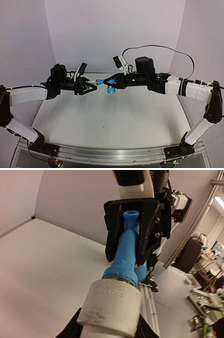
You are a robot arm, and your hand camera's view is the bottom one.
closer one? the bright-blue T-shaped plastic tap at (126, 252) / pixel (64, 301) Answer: The bright-blue T-shaped plastic tap at (126, 252).
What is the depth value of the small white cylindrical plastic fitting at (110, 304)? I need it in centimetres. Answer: 5.6 centimetres.
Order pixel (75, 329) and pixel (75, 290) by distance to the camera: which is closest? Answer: Pixel (75, 329).
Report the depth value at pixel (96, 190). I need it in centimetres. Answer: 63.4 centimetres.
